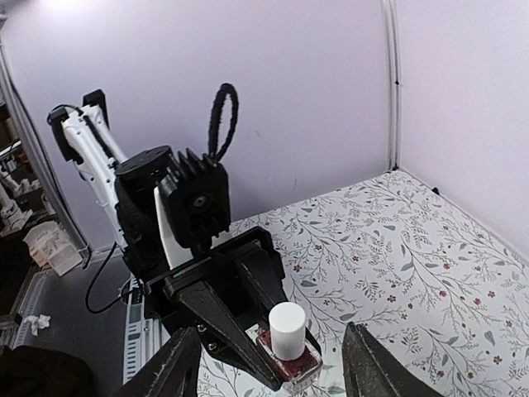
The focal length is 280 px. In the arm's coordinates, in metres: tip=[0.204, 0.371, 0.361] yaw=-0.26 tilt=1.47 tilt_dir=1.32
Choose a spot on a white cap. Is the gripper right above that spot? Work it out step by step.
White cap: pixel (287, 318)
Spot straight below the gripper: (284, 383)
Gap right in the image: about 0.007 m
Gap up in the image: about 0.014 m
Image right, in the arm's axes = (cos(yaw), sin(yaw)) = (cos(-0.26), sin(-0.26)) = (0.966, -0.257)
Image up, in the arm's axes = (-sin(yaw), cos(yaw)) = (0.257, 0.966)
Move = gap right * image right + gap up * image up = 0.007 * (0.966, -0.257) + 0.014 * (0.257, 0.966) = (0.010, 0.012) m
Goal = tip + move = (0.204, 0.371) + (0.010, 0.012) = (0.214, 0.383) m
Distance to move = sqrt(0.010^2 + 0.012^2) = 0.016 m
Lined up (within 0.02 m)? 0.016 < 0.02, so yes
